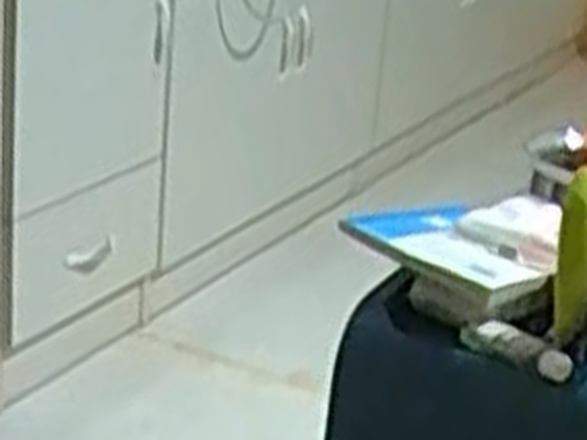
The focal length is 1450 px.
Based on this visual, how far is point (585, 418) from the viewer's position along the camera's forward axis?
2.265 ft

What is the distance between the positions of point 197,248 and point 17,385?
17.45 inches

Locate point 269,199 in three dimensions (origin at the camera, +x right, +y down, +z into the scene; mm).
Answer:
(-38, -33, 2307)

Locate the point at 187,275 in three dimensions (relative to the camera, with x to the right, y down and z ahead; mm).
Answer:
(-150, 79, 2032)

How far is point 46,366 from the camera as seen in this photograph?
1695mm

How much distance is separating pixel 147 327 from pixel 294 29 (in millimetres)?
705

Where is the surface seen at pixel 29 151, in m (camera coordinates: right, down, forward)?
(-0.321, -0.084, 1.751)

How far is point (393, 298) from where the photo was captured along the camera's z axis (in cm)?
75.0

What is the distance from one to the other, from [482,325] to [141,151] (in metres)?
1.33

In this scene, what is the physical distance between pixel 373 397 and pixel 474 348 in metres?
0.08

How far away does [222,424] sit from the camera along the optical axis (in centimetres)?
178.8

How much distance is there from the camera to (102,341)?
1812 mm

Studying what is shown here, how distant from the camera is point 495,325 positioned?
71.8cm

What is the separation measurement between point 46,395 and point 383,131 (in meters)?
1.27

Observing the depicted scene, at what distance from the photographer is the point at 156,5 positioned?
2108 mm

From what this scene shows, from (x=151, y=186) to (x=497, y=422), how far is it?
1.34 m

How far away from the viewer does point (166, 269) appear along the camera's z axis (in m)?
1.98

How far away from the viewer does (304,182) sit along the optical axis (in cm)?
237.2
